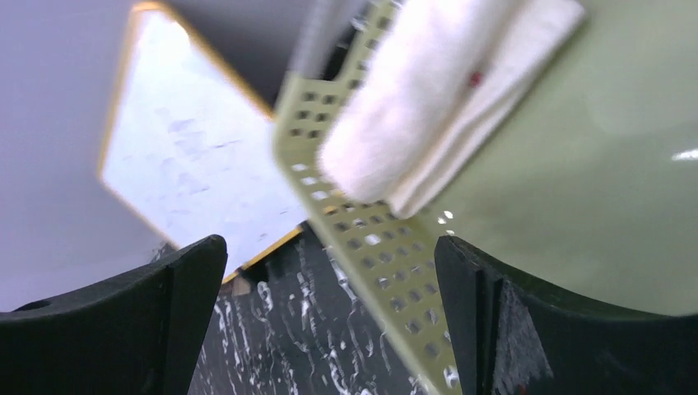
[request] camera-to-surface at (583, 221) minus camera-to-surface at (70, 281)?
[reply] Approx. -62.2 centimetres
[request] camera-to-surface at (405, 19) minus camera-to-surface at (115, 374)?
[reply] Approx. 12.0 centimetres
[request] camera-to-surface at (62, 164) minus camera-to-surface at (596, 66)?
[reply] Approx. 25.2 centimetres
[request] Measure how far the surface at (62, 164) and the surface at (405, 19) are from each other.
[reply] Approx. 44.6 centimetres
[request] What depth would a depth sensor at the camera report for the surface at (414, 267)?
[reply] Approx. 22.6 centimetres
